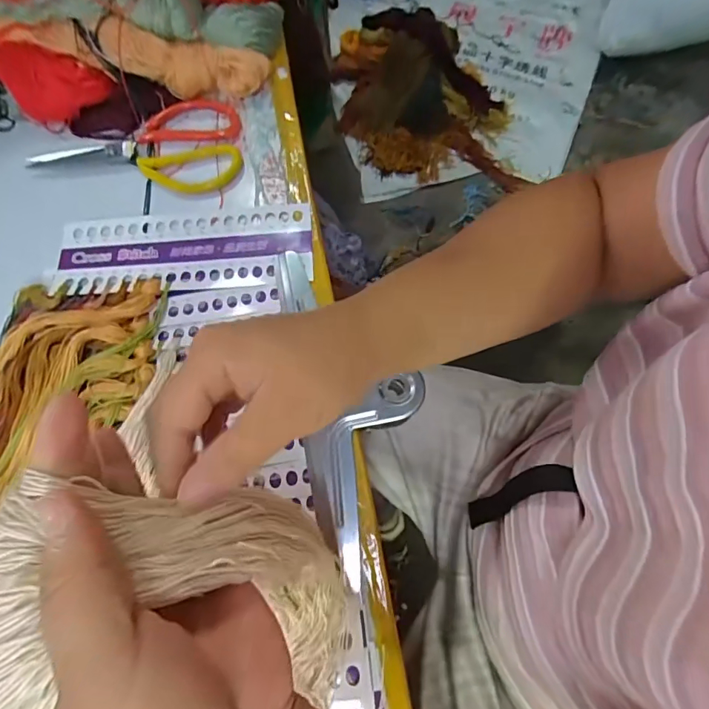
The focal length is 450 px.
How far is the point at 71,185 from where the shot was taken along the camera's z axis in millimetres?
463

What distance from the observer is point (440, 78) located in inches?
45.28

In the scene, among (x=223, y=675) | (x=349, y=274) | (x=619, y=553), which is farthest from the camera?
(x=349, y=274)

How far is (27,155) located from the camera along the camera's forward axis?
47.3cm

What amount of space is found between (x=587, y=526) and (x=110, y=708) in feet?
0.918

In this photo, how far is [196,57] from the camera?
461mm

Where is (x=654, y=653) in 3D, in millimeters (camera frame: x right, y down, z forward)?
(138, 138, 208)

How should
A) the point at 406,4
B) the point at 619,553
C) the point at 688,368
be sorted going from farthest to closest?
the point at 406,4
the point at 619,553
the point at 688,368

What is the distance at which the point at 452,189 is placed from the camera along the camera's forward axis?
3.773 ft

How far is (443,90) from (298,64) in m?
0.491

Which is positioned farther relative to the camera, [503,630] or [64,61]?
[64,61]

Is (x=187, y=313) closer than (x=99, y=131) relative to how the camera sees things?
Yes

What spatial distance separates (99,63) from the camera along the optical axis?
1.486ft

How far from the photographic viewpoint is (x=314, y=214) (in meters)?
0.454

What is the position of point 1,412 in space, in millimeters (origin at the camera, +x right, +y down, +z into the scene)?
(-293, 48, 376)

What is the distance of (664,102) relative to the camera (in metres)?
1.194

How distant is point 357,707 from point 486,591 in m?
0.137

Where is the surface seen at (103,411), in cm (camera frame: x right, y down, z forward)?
(-20.6, 4.7, 37.2)

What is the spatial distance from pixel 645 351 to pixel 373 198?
0.939m

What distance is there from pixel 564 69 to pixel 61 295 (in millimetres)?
1393

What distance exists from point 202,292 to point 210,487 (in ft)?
0.868

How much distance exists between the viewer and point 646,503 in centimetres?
25.3

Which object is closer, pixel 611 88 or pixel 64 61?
pixel 64 61
